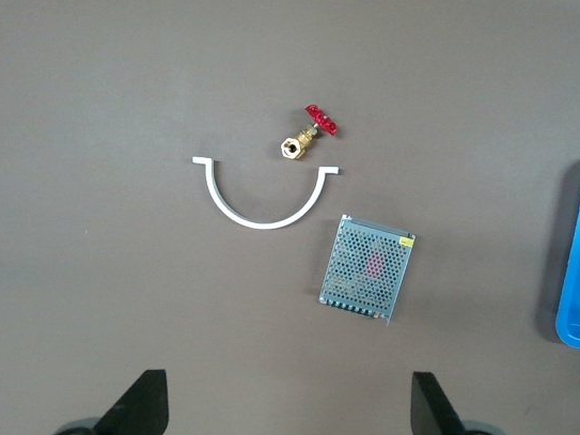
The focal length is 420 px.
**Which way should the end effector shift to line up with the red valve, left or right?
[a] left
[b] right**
[b] right

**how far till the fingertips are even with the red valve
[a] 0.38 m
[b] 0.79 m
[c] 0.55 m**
[a] 0.38 m

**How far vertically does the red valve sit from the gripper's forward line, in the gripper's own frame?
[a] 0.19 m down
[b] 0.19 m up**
[b] 0.19 m up

